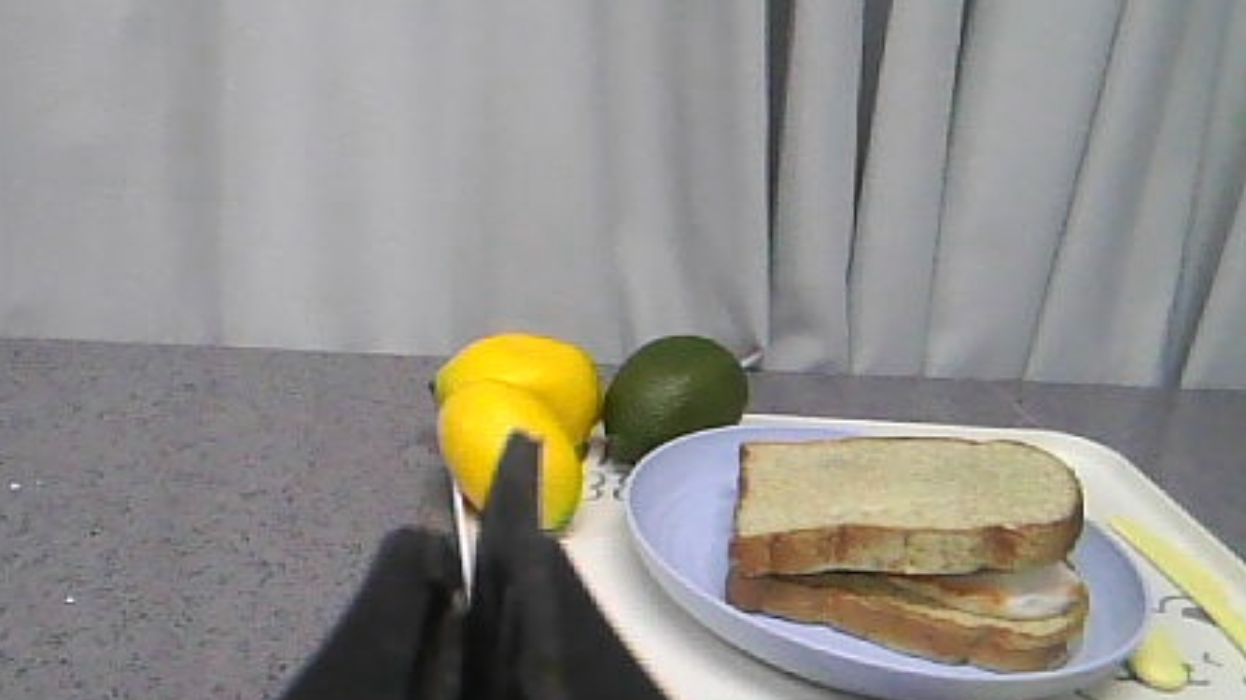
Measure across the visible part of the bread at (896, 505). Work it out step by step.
Actual span ≈ 13.9 cm
Opposite edges: (737, 507), (1081, 503)
Span in pixels = sqrt((1081 - 737)^2 + (507 - 503)^2) = 344 px
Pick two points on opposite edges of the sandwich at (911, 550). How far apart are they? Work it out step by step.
Actual span ≈ 13.4 cm
Opposite edges: (731, 542), (1066, 558)
Span in pixels = sqrt((1066 - 731)^2 + (558 - 542)^2) = 335 px
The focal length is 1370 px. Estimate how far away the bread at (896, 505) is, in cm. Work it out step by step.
Distance = focal length * actual span / span in pixels = 1370 * 13.9 / 344 = 55.4 cm
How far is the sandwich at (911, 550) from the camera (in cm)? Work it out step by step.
Distance = focal length * actual span / span in pixels = 1370 * 13.4 / 335 = 54.8 cm
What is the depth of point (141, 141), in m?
0.774
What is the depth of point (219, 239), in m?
0.804
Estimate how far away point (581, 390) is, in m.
0.692
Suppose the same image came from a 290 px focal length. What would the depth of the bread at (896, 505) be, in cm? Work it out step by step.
Distance = focal length * actual span / span in pixels = 290 * 13.9 / 344 = 11.7 cm
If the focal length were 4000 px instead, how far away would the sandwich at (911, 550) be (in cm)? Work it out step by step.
Distance = focal length * actual span / span in pixels = 4000 * 13.4 / 335 = 160.0 cm
